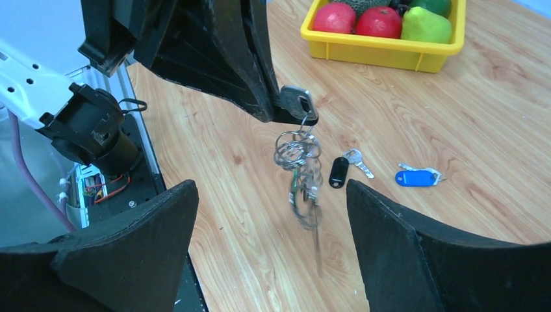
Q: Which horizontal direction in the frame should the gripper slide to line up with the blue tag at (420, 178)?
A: right
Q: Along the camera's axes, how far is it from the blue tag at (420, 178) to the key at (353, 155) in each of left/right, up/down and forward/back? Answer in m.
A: 0.078 to the left, 0.030 up, 0.037 forward
